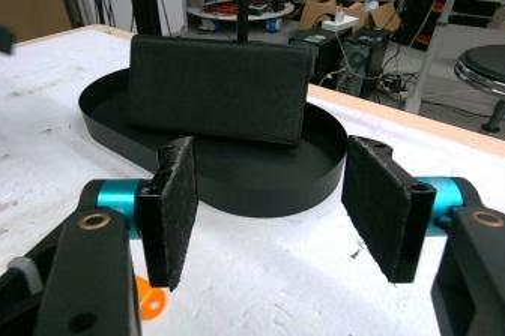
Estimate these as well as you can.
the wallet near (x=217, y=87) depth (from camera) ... 12.7 inches.
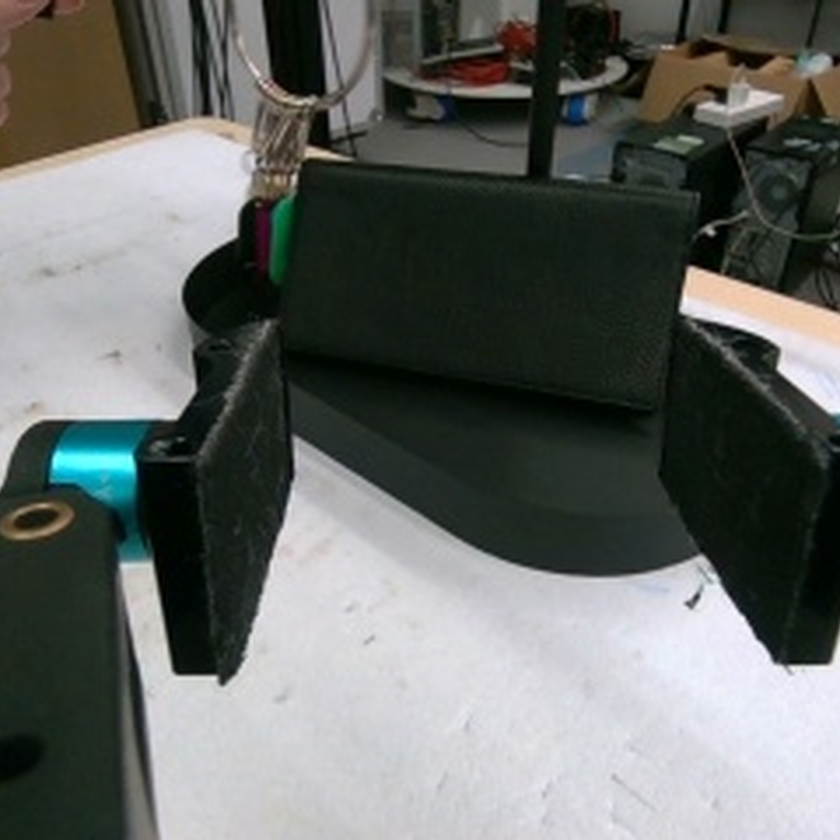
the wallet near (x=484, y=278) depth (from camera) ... 13.5 inches.
